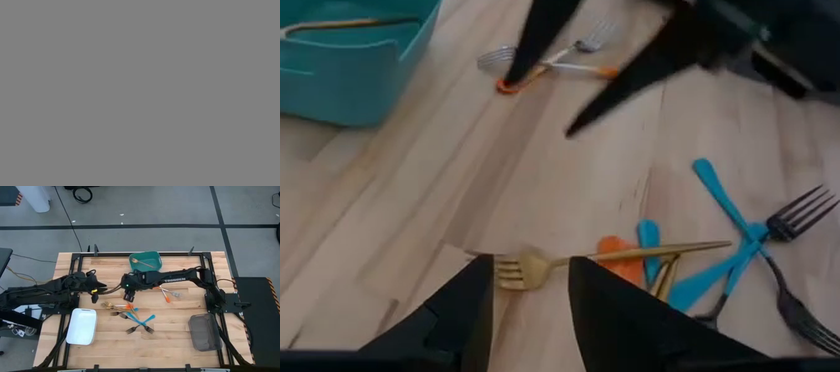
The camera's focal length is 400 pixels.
How big is the gap between the gripper tips and the gold fork at (529,269) in metres? 0.165 metres.
